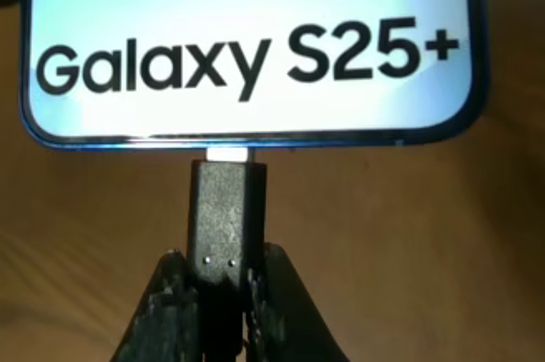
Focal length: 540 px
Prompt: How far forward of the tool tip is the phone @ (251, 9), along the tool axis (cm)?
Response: 1 centimeter

